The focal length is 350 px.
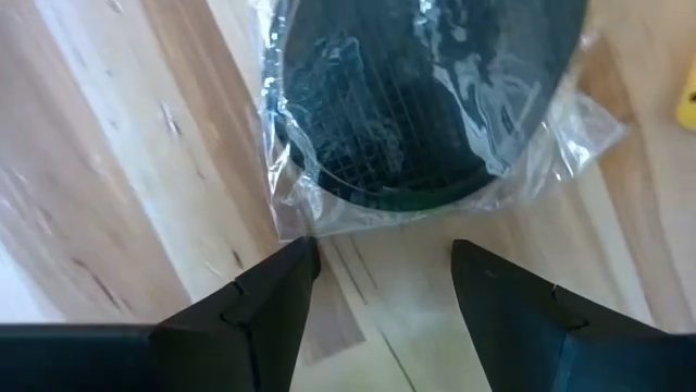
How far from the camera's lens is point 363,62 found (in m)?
0.09

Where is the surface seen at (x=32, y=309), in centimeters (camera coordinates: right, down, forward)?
(-10.0, 3.5, 10.9)

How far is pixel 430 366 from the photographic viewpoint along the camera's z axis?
0.11m

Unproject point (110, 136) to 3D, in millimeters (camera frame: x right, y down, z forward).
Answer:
(-71, -18, 103)

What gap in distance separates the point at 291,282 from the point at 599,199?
0.312 ft

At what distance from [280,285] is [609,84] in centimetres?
10.8

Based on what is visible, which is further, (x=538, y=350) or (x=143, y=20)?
(x=143, y=20)

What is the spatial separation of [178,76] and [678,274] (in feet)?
0.54

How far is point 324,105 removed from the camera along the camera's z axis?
9.4cm

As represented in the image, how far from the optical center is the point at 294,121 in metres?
0.10

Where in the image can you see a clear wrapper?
(419,103)

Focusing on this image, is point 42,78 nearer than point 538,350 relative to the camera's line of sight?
No

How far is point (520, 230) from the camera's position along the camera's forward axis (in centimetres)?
10.8

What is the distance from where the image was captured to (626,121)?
104 millimetres

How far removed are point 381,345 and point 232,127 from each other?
8.1 centimetres

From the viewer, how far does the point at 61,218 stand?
0.348ft

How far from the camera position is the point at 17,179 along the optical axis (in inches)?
4.11
